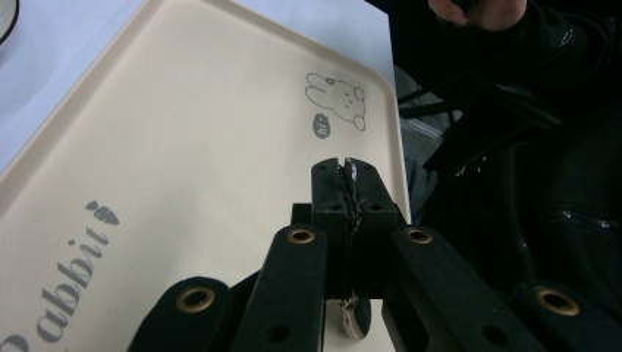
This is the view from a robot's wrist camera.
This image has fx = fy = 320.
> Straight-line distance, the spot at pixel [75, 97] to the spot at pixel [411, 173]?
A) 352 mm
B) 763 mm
A) 352 mm
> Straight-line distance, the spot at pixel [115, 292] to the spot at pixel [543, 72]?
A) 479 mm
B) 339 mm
A) 479 mm
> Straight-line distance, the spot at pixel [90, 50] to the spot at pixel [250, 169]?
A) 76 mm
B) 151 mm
B) 151 mm
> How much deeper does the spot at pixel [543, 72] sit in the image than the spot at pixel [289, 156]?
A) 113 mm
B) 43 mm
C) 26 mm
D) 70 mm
A) 113 mm
